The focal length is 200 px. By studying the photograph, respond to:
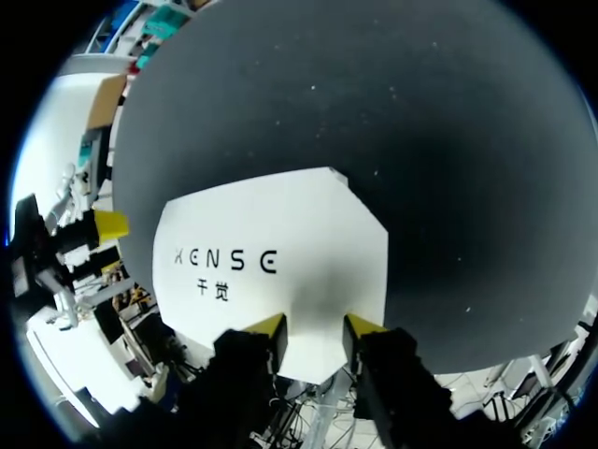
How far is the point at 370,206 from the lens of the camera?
150 millimetres

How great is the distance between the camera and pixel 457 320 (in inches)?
5.57

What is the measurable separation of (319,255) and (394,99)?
14.1 centimetres

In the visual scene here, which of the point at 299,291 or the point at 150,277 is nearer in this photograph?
the point at 299,291

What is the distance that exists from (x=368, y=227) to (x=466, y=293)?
0.124 metres

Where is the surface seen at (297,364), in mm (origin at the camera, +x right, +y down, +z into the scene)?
(-10, 82, 110)

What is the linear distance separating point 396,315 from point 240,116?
0.256 metres

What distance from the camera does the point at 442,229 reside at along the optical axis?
13.3 centimetres

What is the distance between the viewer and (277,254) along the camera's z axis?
0.384ft

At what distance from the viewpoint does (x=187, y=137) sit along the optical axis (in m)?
0.201

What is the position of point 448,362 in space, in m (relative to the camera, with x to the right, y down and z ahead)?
(0.159, 0.142, 0.152)

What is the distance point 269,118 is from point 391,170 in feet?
0.405

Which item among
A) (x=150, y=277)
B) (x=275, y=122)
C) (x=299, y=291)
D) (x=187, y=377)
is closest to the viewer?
(x=299, y=291)

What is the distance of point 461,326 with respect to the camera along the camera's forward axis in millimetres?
141

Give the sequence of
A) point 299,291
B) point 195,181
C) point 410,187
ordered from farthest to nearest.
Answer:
point 195,181
point 410,187
point 299,291

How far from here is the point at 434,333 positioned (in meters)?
0.152

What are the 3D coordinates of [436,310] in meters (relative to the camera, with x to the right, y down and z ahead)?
(0.116, 0.065, 0.148)

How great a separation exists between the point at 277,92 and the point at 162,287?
0.236m

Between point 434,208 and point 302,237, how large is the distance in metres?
0.107

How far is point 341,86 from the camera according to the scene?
132 millimetres

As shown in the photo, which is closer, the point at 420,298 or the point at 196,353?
the point at 420,298

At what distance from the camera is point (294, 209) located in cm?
11.7

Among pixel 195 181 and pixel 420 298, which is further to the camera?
pixel 195 181
